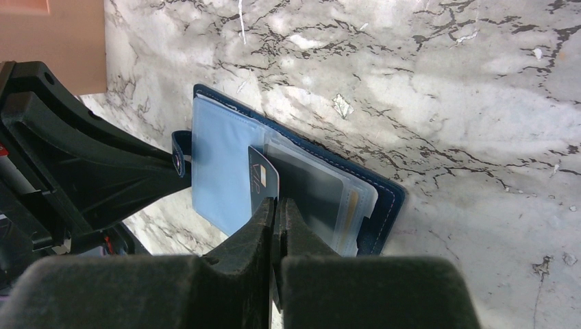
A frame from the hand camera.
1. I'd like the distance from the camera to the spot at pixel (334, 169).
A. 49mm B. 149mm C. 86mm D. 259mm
B
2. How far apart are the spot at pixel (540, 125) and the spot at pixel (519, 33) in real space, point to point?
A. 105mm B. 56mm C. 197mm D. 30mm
D
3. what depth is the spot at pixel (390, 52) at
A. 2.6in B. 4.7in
B
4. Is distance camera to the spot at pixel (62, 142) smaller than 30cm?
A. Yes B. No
A
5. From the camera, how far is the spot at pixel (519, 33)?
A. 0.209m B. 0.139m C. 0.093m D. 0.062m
C
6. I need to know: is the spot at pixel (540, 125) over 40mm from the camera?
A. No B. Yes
B
